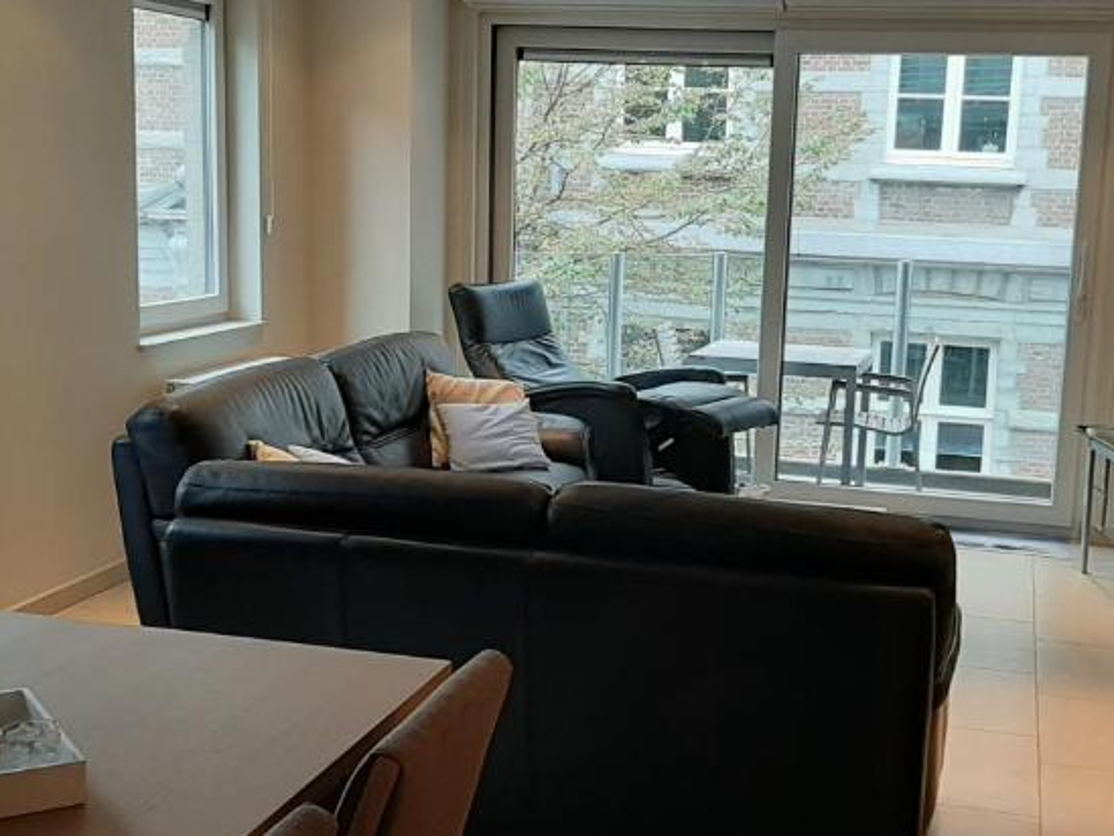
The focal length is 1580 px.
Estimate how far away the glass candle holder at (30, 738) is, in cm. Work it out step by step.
Edges: (0, 741), (61, 741)
Physical size ≈ 7.4 cm
Apparent size = 61 - 0 = 61 px
Distance = focal length × physical size / apparent size = 1580 × 7.4 / 61 = 191.7 cm
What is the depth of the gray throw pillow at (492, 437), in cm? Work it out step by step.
Edges: (444, 438), (540, 436)
Physical size ≈ 32.1 cm
Apparent size = √((540 - 444)² + (438 - 436)²) = 96 px
Distance = focal length × physical size / apparent size = 1580 × 32.1 / 96 = 528.3 cm
